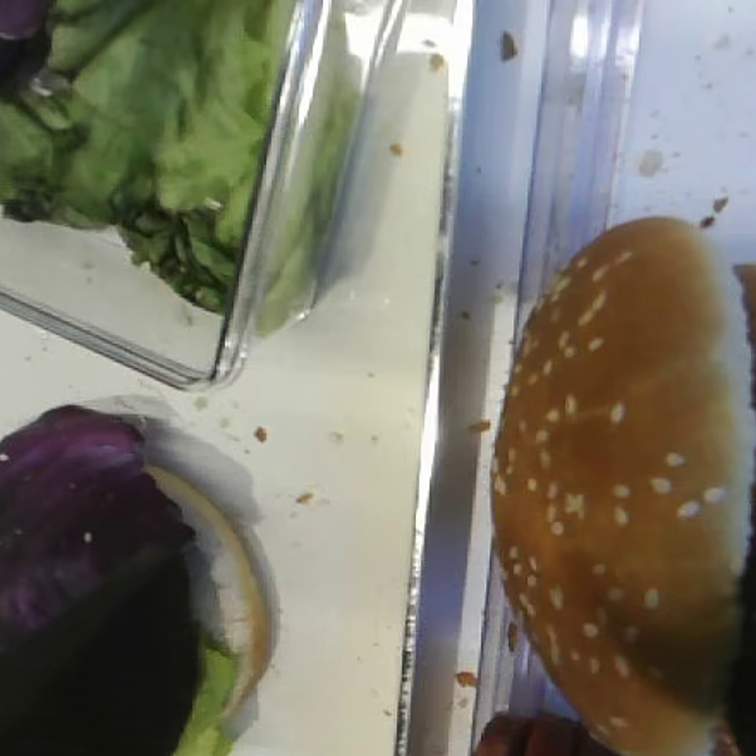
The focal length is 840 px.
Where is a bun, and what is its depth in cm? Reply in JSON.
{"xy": [622, 468], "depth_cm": 12.1}
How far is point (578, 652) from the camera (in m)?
0.131
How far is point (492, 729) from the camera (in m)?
0.201
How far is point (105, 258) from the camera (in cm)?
23.4
